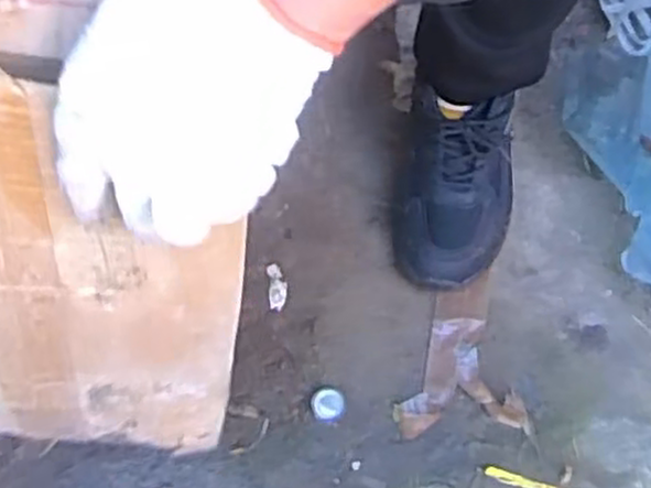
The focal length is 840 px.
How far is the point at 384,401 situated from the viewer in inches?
29.11

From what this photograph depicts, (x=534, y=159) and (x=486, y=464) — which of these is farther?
(x=534, y=159)

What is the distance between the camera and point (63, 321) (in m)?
0.467

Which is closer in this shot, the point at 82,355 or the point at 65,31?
the point at 65,31

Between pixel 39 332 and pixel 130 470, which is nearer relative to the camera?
pixel 39 332

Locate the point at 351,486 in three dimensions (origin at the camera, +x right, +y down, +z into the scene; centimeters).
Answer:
(2.3, 20.8, 71.6)

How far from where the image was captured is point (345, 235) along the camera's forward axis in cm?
78.9

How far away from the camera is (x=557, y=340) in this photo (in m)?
0.756

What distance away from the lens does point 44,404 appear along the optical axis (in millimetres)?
547

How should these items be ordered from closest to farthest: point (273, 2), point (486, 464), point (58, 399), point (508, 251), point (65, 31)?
1. point (273, 2)
2. point (65, 31)
3. point (58, 399)
4. point (486, 464)
5. point (508, 251)

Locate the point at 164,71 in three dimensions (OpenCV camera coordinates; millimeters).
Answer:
(-59, -63, 309)

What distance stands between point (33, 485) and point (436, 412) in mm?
350

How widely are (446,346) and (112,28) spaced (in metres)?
0.510

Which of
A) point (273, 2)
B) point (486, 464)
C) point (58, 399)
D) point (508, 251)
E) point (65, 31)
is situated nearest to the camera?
point (273, 2)

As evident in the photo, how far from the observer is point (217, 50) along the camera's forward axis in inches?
12.03

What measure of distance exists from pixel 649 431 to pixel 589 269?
154mm

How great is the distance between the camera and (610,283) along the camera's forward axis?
0.771 metres

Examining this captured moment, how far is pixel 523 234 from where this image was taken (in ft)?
2.592

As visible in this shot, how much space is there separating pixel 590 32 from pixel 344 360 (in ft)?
1.418

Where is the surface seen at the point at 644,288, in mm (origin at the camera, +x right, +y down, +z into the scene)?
(294, 41, 764)

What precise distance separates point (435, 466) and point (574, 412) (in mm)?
133

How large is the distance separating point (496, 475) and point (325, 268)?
0.238 meters

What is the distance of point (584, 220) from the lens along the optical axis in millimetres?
798
